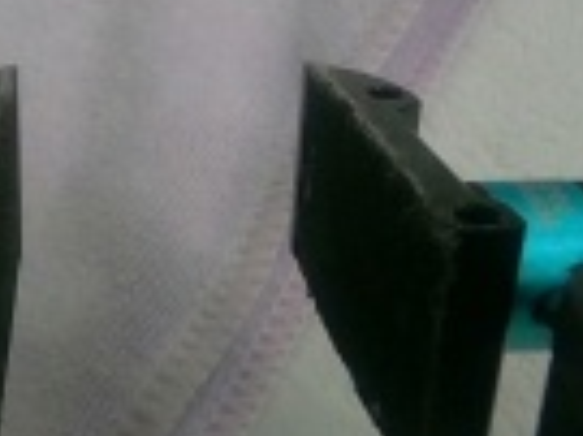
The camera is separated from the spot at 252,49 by 15.9 cm.
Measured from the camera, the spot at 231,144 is 14.9 cm away.
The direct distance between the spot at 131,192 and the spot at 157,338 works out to 2.4 cm.
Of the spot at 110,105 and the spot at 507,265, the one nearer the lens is the spot at 507,265.
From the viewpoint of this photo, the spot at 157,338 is 13.3 cm away.
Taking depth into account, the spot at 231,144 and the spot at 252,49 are 1.9 cm apart.
